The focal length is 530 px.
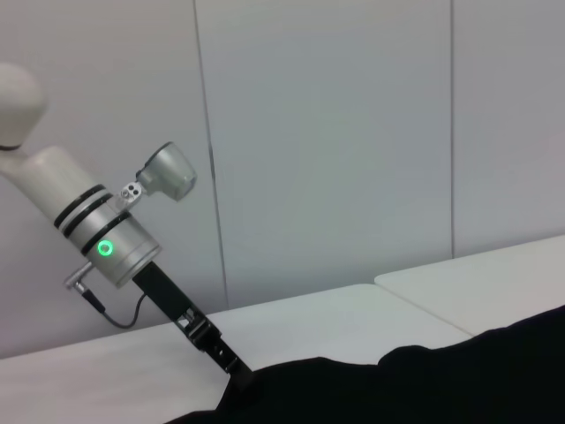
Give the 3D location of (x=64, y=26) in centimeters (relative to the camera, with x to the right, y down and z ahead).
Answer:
(-28.1, -23.7, 68.2)

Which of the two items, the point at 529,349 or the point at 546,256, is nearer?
the point at 529,349

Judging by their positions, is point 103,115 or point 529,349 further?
point 103,115

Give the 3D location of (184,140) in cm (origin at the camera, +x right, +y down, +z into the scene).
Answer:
(-14.7, -10.5, 76.0)

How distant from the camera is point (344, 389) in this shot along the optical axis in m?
0.512

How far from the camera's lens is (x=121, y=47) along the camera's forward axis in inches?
27.87

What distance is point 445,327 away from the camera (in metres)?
0.652

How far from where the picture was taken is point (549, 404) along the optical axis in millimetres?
469

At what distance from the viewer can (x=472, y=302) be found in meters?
0.717

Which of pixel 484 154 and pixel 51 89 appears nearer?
pixel 51 89

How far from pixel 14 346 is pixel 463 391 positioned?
0.582 meters

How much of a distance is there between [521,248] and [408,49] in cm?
39.3

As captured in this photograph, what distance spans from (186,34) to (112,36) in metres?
0.096

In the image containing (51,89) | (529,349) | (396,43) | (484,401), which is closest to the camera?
(484,401)

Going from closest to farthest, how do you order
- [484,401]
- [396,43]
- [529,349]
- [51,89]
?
[484,401], [529,349], [51,89], [396,43]

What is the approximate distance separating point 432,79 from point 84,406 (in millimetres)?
671

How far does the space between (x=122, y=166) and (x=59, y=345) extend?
26.4cm

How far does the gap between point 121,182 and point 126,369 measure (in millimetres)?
265

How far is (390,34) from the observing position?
32.13 inches

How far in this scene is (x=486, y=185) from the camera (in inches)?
36.59

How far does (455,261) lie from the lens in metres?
0.891

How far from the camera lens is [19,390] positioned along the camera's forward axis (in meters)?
0.581

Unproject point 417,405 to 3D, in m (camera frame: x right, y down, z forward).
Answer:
(0.114, 0.169, 0.476)
